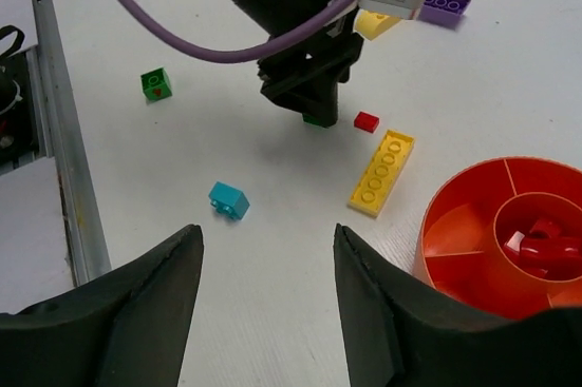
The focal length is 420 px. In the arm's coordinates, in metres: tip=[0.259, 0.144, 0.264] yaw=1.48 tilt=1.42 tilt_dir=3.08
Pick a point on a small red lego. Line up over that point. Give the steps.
Small red lego: at (368, 122)
Going straight down, the gripper lands at: (320, 351)
Gap right in the picture: about 0.062 m
Gap up in the picture: about 0.236 m
Picture right, in the arm's axes = (cos(yaw), sin(yaw)) = (cos(1.48), sin(1.48)) = (0.091, 0.996)
Picture up, in the arm's axes = (-sin(yaw), cos(yaw)) = (-0.996, 0.091)
Move = gap right * picture right + gap up * picture up = 0.062 * (0.091, 0.996) + 0.236 * (-0.996, 0.091) = (-0.229, 0.083) m
Goal = tip + move = (0.259, 0.144) + (-0.229, 0.083) = (0.030, 0.227) m
Distance to move = sqrt((-0.229)^2 + 0.083^2) = 0.244 m
Lined up already (within 0.02 m)? 0.244 >= 0.02, so no
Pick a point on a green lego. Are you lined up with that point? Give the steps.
Green lego: at (156, 88)
Going straight down, the gripper lands at: (320, 351)
Gap right in the picture: about -0.195 m
Gap up in the picture: about 0.315 m
Picture right, in the arm's axes = (cos(yaw), sin(yaw)) = (cos(1.48), sin(1.48)) = (0.091, 0.996)
Picture up, in the arm's axes = (-sin(yaw), cos(yaw)) = (-0.996, 0.091)
Move = gap right * picture right + gap up * picture up = -0.195 * (0.091, 0.996) + 0.315 * (-0.996, 0.091) = (-0.331, -0.166) m
Goal = tip + move = (0.259, 0.144) + (-0.331, -0.166) = (-0.072, -0.022) m
Distance to move = sqrt((-0.331)^2 + (-0.166)^2) = 0.370 m
Lined up (within 0.02 m)? 0.370 >= 0.02, so no
